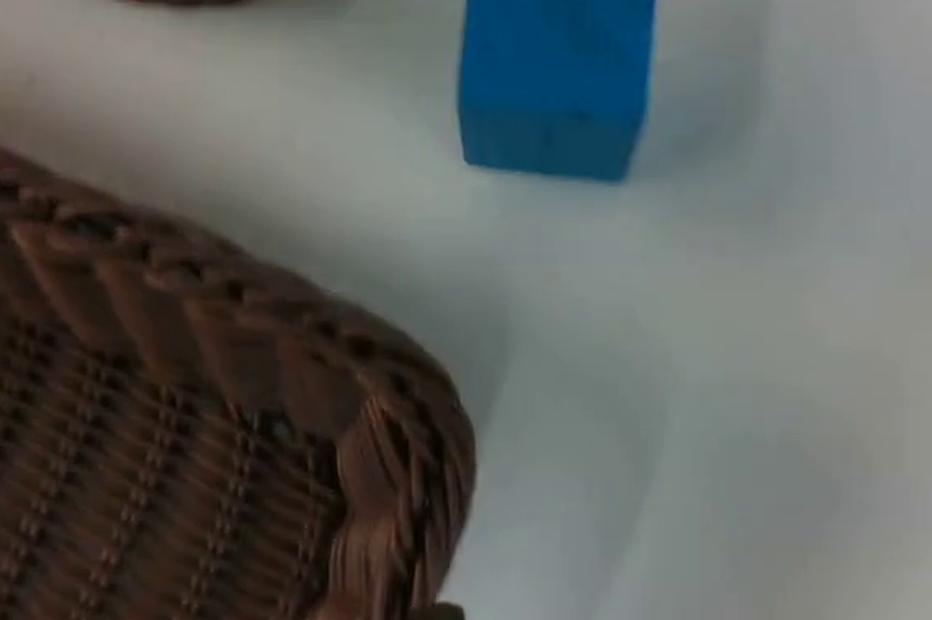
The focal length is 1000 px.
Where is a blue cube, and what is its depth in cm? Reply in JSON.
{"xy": [557, 46], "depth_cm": 25.5}
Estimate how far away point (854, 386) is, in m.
0.296
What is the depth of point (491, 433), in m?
0.293
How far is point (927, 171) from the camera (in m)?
0.304
